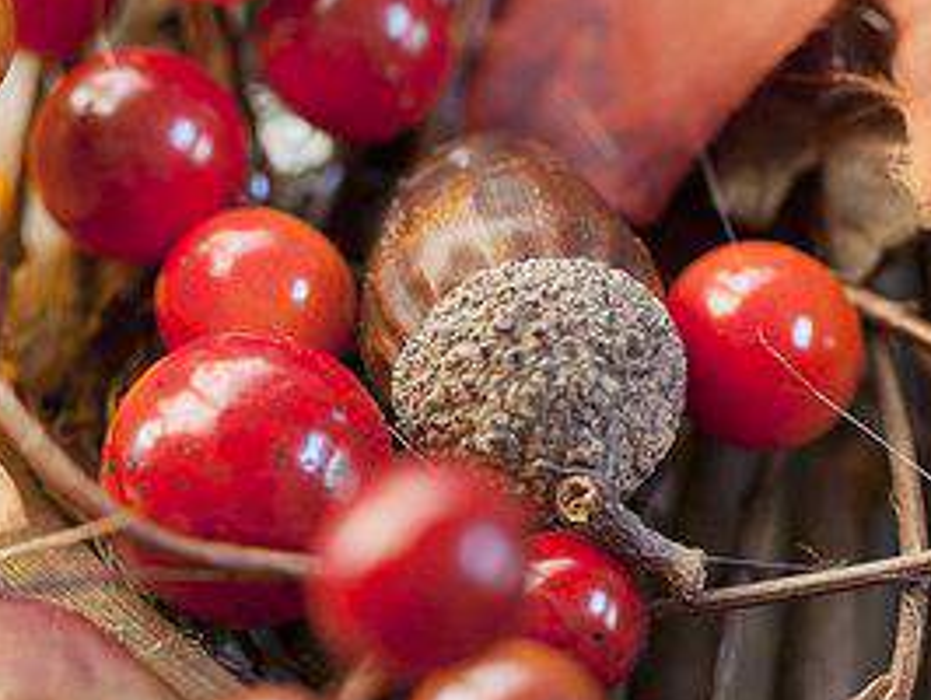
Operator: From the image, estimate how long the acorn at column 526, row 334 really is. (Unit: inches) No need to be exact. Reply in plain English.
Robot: It measures roughly 1 in.
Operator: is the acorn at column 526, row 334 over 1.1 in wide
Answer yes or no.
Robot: no
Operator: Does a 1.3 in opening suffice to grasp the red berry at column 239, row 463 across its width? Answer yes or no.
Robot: yes
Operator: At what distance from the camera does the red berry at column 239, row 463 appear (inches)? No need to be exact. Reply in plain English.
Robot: 9 in.
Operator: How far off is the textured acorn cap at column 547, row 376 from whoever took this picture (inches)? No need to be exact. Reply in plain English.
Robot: About 9 in.
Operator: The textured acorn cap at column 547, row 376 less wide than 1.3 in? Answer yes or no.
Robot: yes
